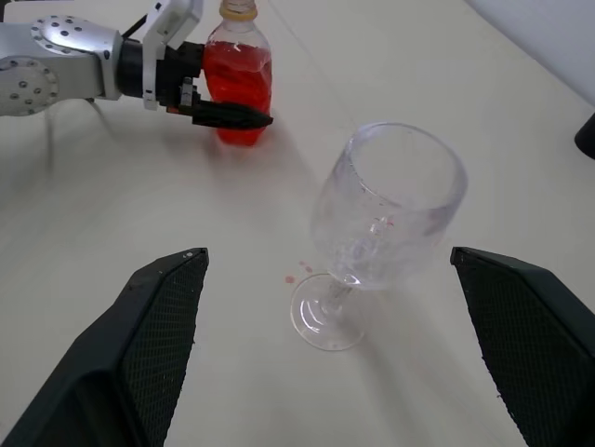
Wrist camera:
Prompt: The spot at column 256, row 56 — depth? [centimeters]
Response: 33.6 cm

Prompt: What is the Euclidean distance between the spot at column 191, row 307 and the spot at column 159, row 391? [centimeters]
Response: 2.4 cm

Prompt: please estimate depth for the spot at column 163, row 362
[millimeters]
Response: 71 mm

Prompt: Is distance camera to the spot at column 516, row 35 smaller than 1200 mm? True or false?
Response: true

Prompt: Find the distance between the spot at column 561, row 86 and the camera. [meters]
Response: 0.581 m

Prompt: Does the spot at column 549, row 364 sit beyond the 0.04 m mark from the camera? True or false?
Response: true

